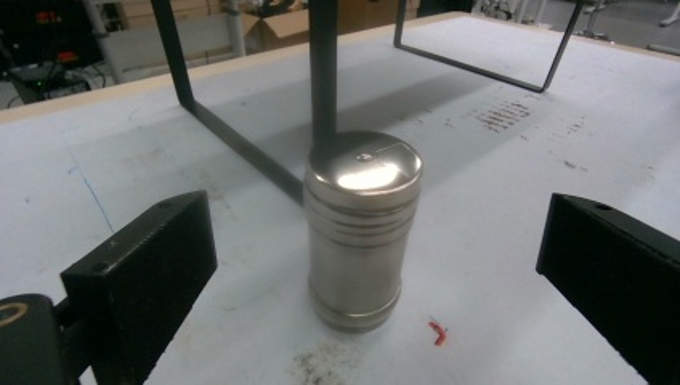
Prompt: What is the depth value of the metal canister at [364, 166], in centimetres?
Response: Looks like 11.5 centimetres.

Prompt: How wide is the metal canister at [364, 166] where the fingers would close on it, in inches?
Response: About 1.4 inches, judging by the image.

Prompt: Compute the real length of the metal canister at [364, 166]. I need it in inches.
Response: Estimated 3.3 inches.

